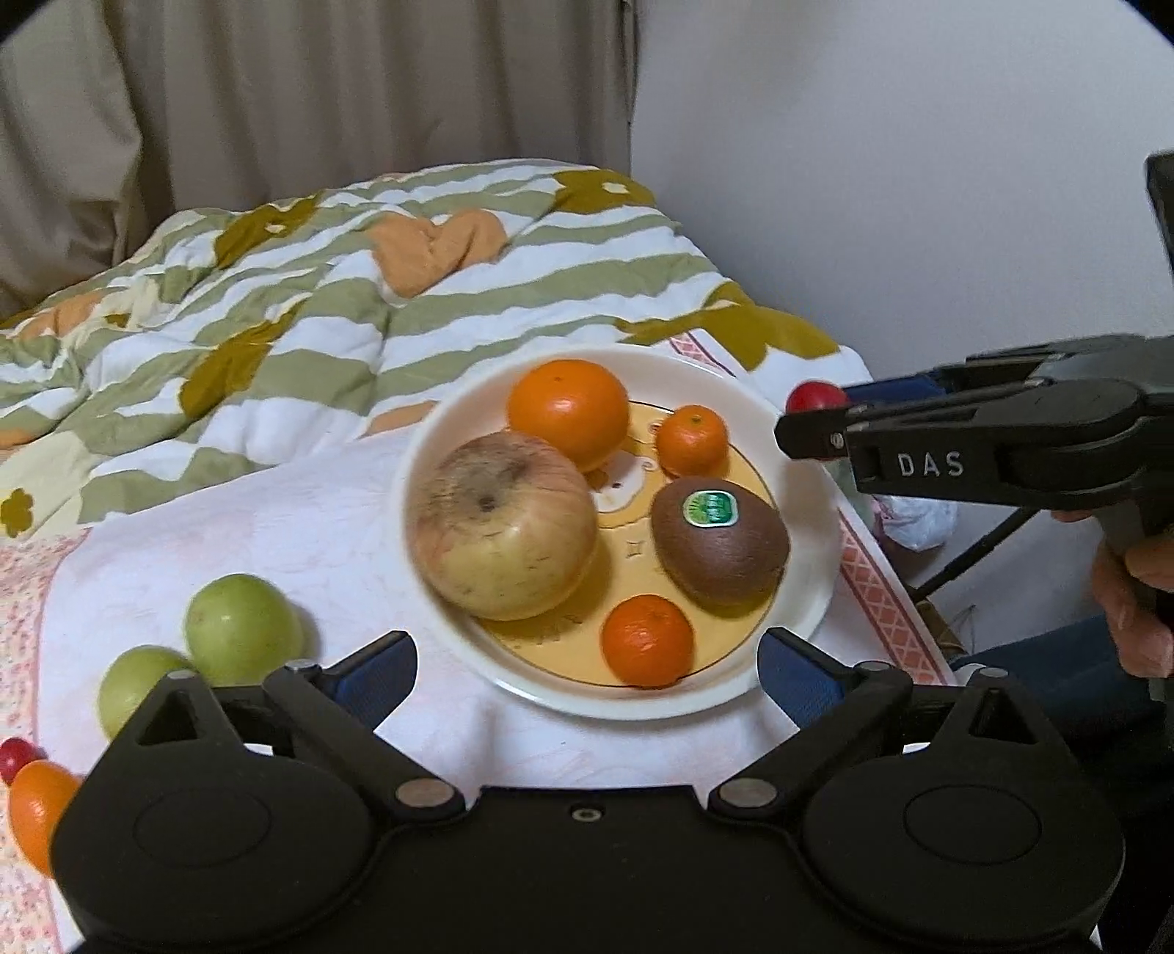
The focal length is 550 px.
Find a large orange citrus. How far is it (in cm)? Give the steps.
Location: (569, 402)
Opposite edges: (523, 377), (623, 438)
Apparent span = √((623 - 523)² + (438 - 377)²) = 117 px
Actual span ≈ 5.6 cm
Depth = focal length · actual span / apparent span = 550 · 5.6 / 117 = 26.3 cm
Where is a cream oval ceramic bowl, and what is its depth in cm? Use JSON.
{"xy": [658, 379], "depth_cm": 29.8}
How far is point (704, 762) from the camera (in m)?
0.202
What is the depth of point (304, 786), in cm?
5.7
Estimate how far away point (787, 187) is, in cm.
73.4
